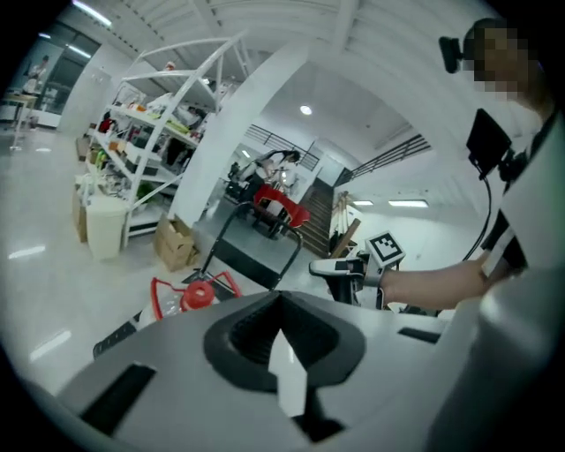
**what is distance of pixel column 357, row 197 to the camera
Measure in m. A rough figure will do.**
approx. 5.0 m

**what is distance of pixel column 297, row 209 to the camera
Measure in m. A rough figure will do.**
approx. 2.0 m

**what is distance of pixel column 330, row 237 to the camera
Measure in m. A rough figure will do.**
approx. 3.7 m

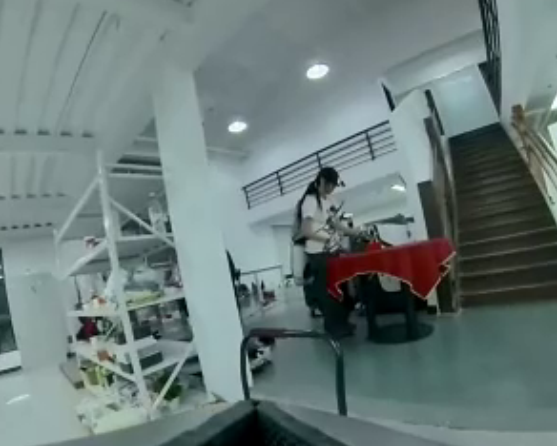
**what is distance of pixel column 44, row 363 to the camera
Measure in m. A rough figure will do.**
approx. 4.2 m

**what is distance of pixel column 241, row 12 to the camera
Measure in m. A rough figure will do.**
approx. 1.6 m

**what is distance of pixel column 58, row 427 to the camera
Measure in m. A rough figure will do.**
approx. 1.8 m

